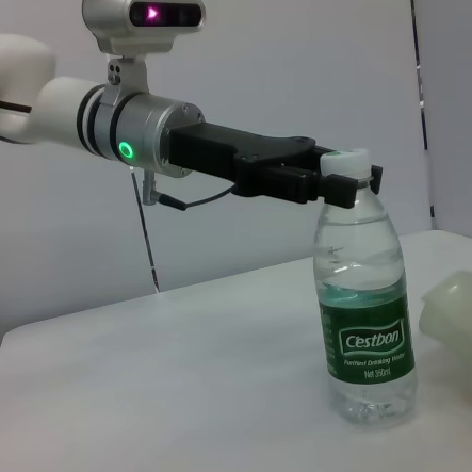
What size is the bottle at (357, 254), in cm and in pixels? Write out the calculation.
Actual size ≈ 18.4 cm
Endpoints: (346, 151), (376, 425)
Size in pixels = √((376 - 346)² + (425 - 151)²) = 276 px
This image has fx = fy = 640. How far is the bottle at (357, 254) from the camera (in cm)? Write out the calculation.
Depth = focal length · actual size / size in pixels = 640 · 18.4 / 276 = 42.7 cm
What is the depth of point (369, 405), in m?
0.427
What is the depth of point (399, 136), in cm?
90.6
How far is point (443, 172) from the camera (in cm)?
88.8
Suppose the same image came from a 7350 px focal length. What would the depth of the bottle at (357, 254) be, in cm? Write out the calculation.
Depth = focal length · actual size / size in pixels = 7350 · 18.4 / 276 = 490.0 cm
